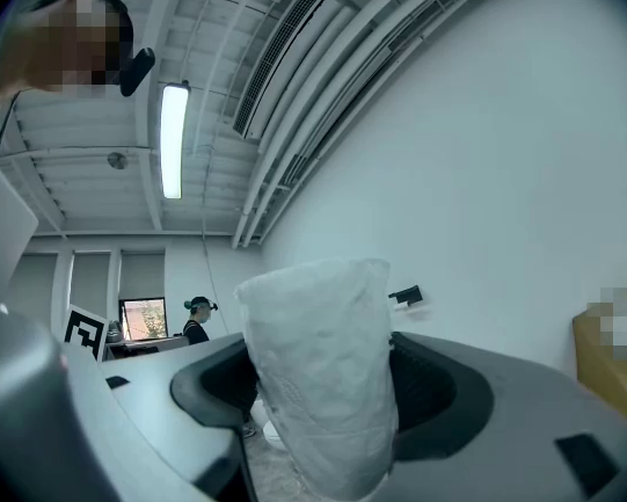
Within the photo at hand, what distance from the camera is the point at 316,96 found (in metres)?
1.21

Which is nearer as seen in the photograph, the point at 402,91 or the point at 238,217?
the point at 402,91

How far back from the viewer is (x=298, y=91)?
111.6 cm

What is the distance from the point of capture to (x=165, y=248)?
7.961 feet

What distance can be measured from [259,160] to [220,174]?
0.61 m

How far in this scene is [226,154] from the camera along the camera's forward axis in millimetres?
1778

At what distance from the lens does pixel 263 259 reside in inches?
124.01

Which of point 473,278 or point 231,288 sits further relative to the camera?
point 231,288

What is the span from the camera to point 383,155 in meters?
1.15

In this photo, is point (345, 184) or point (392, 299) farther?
point (345, 184)

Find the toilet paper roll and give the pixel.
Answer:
[318, 376]

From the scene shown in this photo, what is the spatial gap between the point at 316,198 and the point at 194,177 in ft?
5.29

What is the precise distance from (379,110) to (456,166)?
0.81 metres

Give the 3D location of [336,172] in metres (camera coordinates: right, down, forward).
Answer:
(0.218, -0.755, 1.569)

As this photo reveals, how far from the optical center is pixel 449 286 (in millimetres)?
828

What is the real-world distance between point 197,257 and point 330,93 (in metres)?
2.90

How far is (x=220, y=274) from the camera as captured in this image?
8.901 ft

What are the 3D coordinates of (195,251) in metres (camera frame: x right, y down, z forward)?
(-1.980, 0.011, 2.640)
